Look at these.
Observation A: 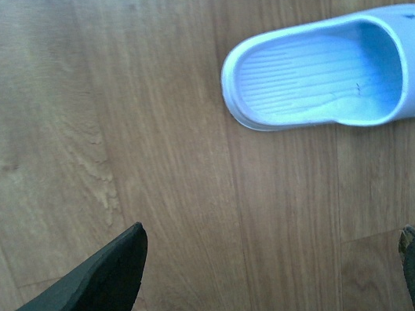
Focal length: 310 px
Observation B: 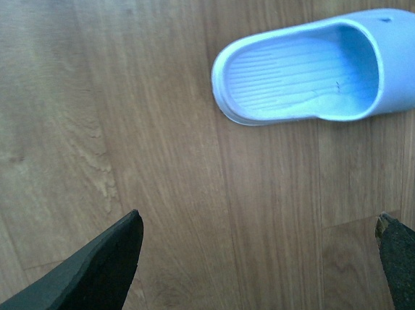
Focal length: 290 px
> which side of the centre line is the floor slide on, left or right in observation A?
Right
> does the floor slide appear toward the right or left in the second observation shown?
Right
